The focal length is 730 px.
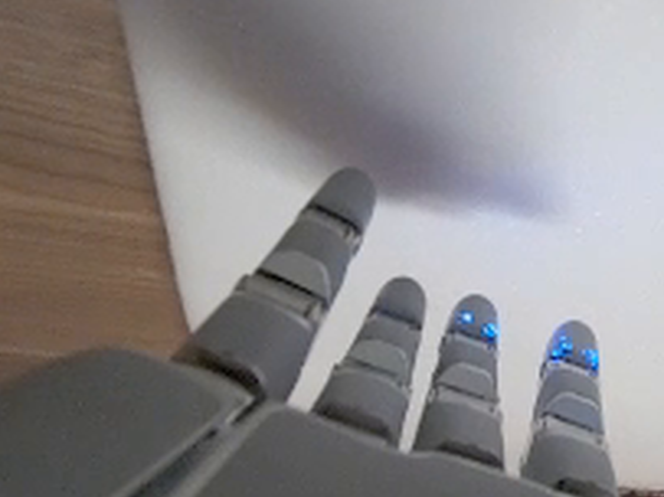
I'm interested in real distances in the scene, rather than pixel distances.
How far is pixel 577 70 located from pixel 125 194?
0.527 ft

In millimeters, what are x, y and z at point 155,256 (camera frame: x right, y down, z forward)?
(-64, 4, 317)

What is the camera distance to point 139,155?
251 mm

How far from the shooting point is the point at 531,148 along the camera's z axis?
0.21 metres

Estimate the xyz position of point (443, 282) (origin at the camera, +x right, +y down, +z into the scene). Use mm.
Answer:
(48, 14, 305)

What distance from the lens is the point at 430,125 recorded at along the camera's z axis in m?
0.21

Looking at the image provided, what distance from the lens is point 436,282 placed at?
0.31 metres

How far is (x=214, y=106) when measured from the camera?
0.22 m

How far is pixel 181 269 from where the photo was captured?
32.0 cm

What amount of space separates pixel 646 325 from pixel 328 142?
0.604 ft

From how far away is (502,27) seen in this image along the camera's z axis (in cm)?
17.6

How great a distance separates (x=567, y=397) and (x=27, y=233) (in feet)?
0.75

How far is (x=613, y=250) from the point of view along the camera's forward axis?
10.24 inches

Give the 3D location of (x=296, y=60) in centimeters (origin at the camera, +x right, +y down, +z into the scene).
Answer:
(-0.7, -4.5, 20.0)

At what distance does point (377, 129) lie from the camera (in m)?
0.22
